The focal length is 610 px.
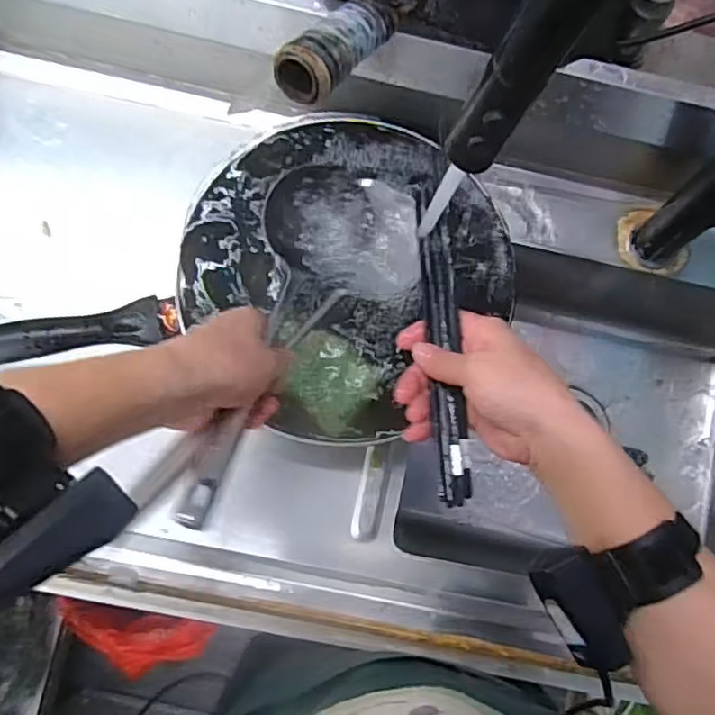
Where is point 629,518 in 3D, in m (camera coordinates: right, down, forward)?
(0.157, 0.093, 0.331)

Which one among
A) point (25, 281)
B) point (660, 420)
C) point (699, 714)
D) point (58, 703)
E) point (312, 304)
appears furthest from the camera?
point (58, 703)

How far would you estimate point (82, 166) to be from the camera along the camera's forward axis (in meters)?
0.61

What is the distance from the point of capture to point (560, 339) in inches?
30.68

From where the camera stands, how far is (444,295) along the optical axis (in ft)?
1.44

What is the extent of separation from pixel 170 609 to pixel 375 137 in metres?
0.43

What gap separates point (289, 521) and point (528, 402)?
391 mm

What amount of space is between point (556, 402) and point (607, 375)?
458mm

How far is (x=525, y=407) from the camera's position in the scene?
14.07 inches

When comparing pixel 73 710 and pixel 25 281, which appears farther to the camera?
pixel 73 710

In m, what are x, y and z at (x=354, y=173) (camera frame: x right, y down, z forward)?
(0.000, -0.158, 0.535)

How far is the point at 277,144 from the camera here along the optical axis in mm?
537

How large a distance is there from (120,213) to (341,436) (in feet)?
1.00

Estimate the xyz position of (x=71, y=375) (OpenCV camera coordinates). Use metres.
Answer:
(-0.133, 0.009, 0.305)

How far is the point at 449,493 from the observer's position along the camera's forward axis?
400mm

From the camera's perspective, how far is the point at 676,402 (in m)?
0.75

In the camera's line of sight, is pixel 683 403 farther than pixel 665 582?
Yes

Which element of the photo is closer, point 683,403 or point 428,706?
point 428,706

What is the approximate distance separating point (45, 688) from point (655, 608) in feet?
4.08

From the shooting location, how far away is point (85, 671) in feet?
4.30

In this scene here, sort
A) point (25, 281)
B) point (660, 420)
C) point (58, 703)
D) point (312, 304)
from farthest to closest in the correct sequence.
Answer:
1. point (58, 703)
2. point (660, 420)
3. point (25, 281)
4. point (312, 304)

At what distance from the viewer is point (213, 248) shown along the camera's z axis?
0.53 meters

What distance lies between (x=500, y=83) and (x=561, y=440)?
195mm
